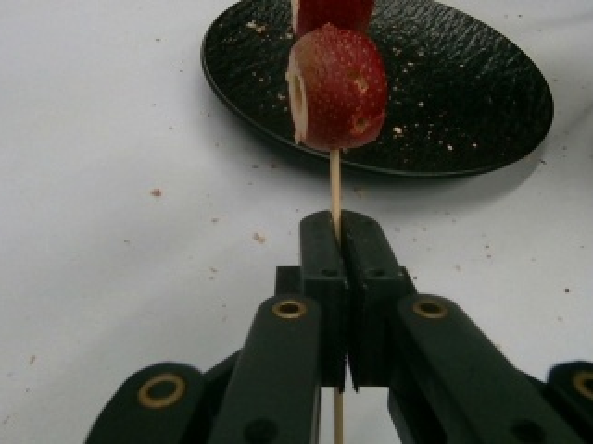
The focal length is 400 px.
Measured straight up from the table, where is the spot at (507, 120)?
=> 1.6 cm
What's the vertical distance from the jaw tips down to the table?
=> 5.2 cm
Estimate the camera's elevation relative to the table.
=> 14.4 cm
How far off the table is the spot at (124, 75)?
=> 0.0 cm
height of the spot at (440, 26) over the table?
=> 1.7 cm
